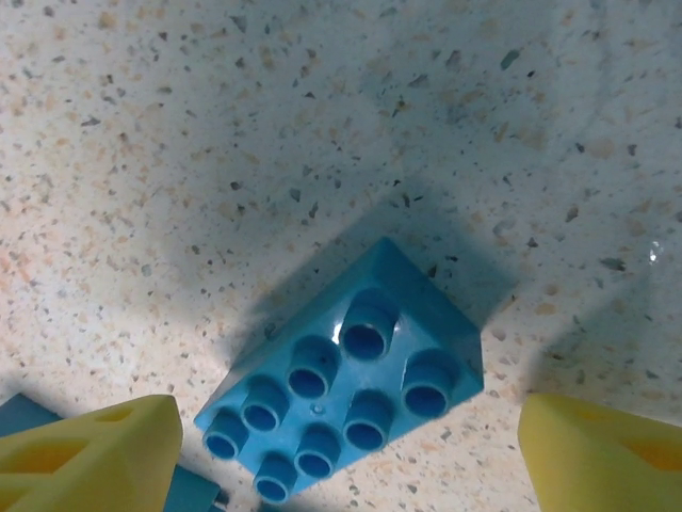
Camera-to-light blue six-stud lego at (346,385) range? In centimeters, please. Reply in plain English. The camera sees the light blue six-stud lego at (346,385) at a depth of 8.5 centimetres.
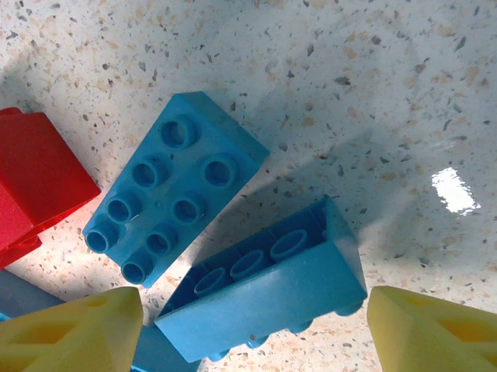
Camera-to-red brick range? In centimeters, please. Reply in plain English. The camera sees the red brick at a depth of 10.1 centimetres.
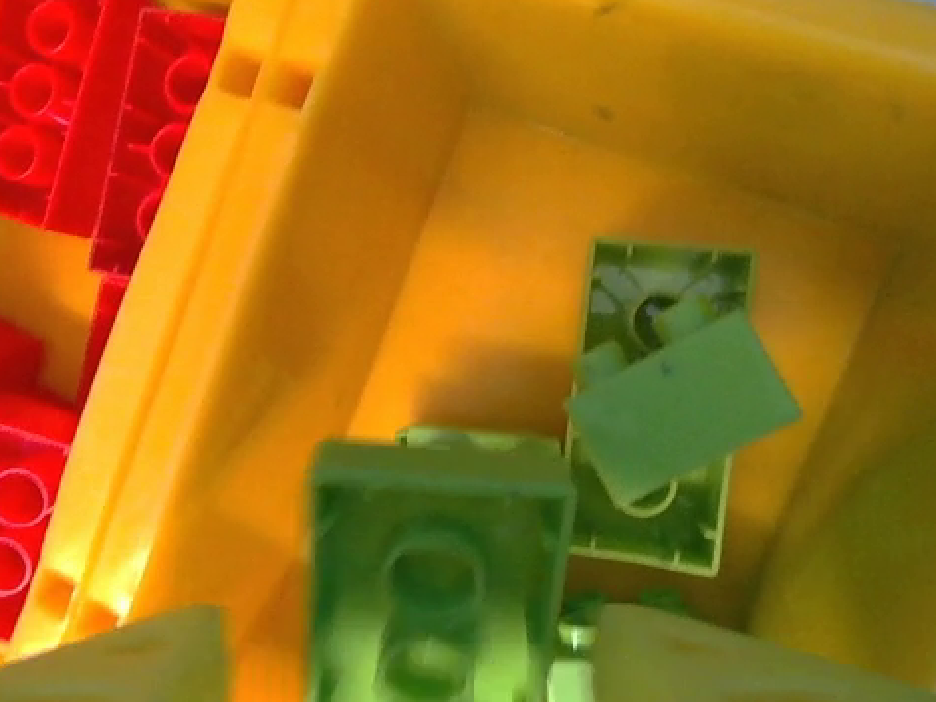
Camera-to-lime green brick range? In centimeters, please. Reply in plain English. The camera sees the lime green brick at a depth of 9.5 centimetres.
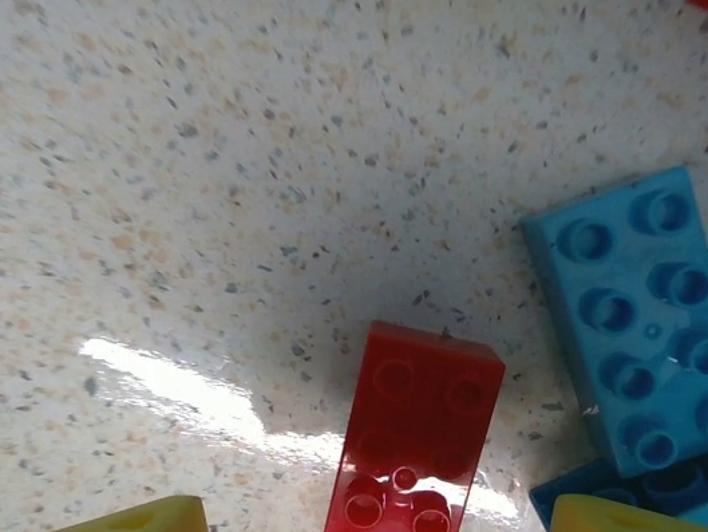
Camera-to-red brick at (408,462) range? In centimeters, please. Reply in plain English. The camera sees the red brick at (408,462) at a depth of 12.1 centimetres.
